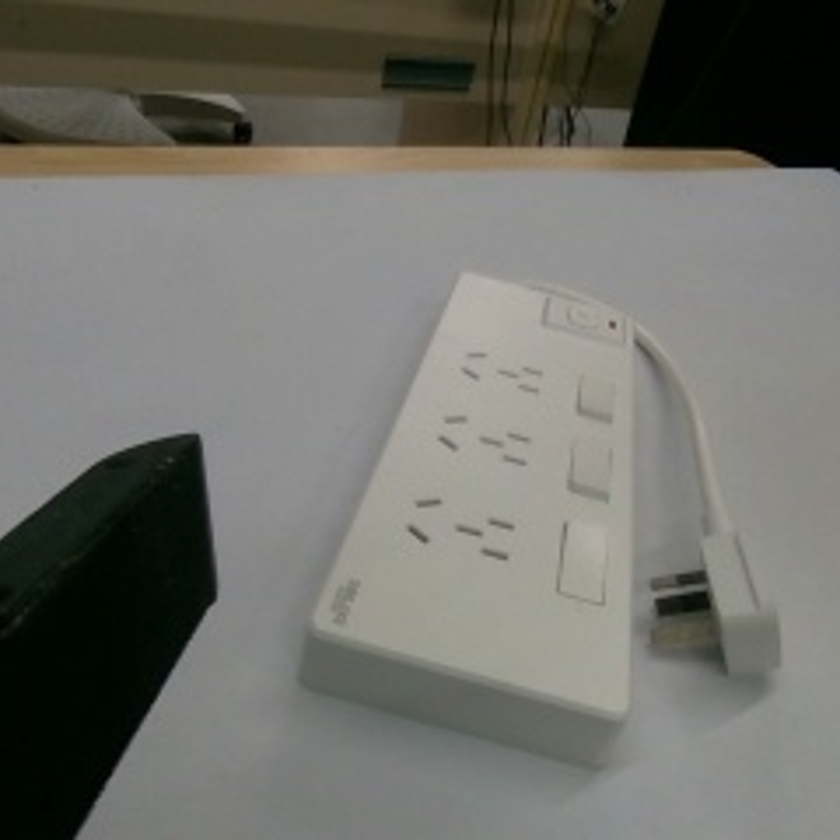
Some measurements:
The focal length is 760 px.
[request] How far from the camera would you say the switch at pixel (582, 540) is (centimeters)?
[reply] The switch at pixel (582, 540) sits about 23.1 centimeters away.
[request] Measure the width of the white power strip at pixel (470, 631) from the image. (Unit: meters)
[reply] roughly 0.082 meters
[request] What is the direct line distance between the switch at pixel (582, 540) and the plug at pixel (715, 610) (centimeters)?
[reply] About 4.3 centimeters apart.
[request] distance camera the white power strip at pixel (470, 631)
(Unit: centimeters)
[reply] That's 19.9 centimeters.
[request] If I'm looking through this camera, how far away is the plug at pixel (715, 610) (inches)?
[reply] The plug at pixel (715, 610) sits about 8.7 inches away.
